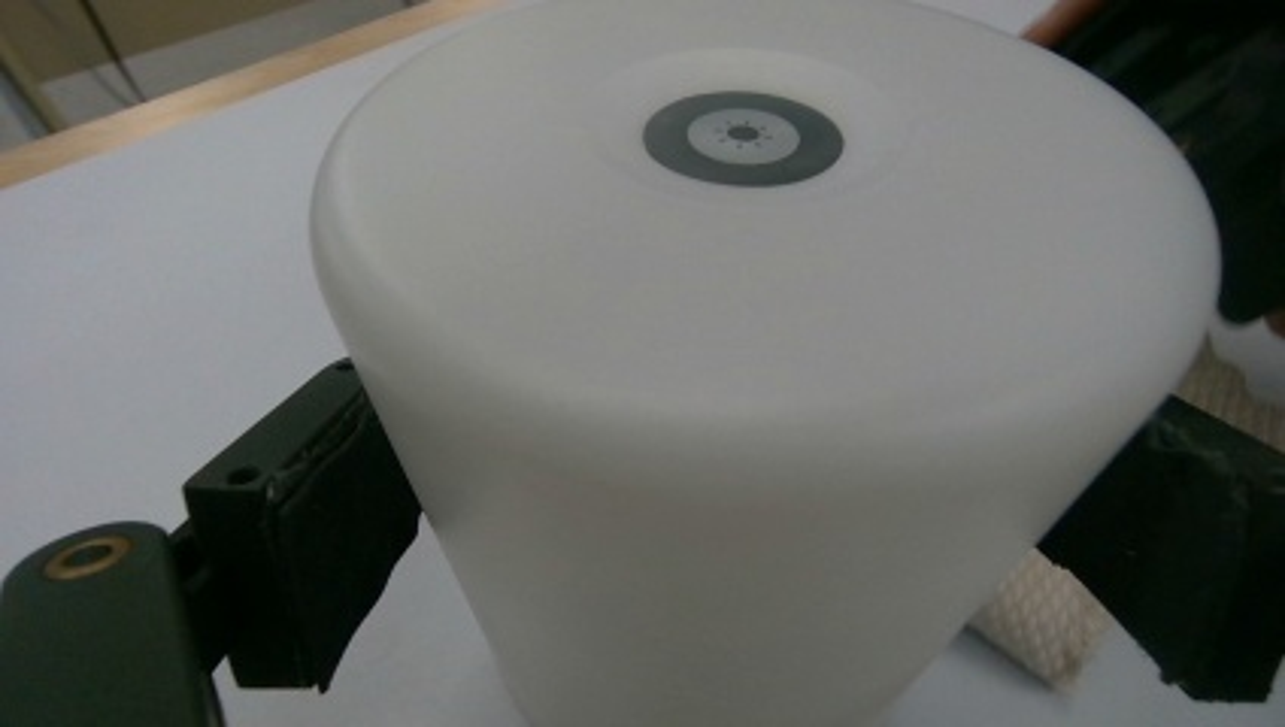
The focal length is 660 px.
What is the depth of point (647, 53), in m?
0.072
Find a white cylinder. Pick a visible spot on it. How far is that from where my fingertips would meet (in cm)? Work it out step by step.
Where the fingertips would meet: at (698, 407), depth ≈ 11.4 cm
White cylinder: at (765, 371), depth ≈ 4.5 cm
Ahead = object depth - fingertip depth = 4.5 - 11.4 = -6.9 cm
Right of the fingertips ≈ -0.1 cm
Down from the fingertips ≈ -0.7 cm
Total distance = √(ahead² + right² + down²) = √((-6.9)² + (-0.1)² + (-0.7)²) = 6.9 cm
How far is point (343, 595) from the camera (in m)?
0.077
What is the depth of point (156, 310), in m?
0.233
